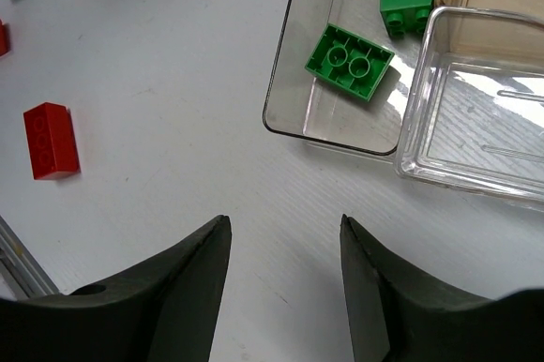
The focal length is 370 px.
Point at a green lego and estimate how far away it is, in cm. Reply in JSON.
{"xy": [344, 59], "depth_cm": 23.7}
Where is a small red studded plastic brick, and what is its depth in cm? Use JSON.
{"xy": [49, 127], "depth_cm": 32.0}
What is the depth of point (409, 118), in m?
0.175
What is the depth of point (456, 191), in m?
0.225
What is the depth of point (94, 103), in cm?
33.2
